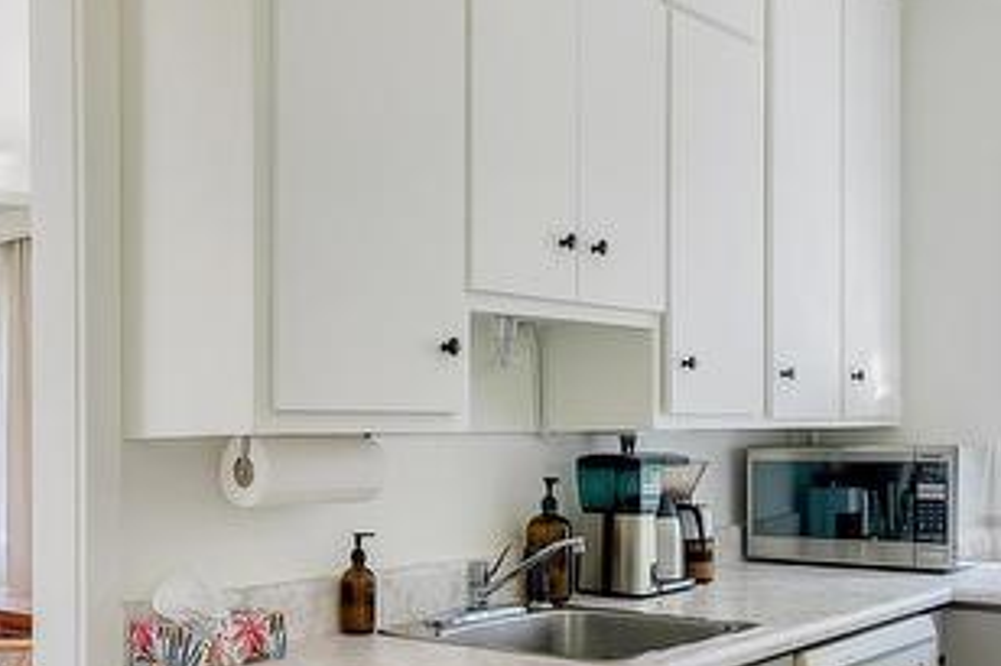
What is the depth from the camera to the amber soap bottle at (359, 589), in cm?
232.0
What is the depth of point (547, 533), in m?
2.72
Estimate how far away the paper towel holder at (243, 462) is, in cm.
204.1
